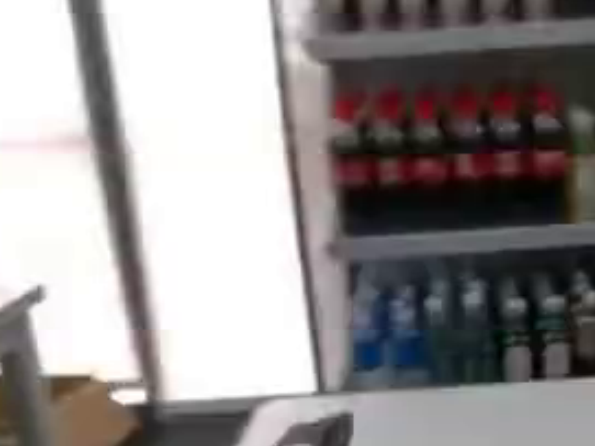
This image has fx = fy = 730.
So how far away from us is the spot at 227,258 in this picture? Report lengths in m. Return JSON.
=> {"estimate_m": 2.12}
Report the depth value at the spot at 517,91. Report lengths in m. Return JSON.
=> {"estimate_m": 1.41}
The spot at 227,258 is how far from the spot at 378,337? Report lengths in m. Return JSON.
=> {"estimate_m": 0.82}
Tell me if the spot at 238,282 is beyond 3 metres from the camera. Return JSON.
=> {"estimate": false}
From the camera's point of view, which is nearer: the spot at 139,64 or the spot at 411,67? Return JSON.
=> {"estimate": "spot at 411,67"}
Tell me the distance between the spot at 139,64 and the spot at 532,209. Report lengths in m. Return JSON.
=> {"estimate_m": 1.18}
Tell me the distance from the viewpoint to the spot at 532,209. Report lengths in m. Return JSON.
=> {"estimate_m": 1.29}
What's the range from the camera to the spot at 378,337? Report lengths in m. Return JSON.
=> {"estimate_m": 1.38}
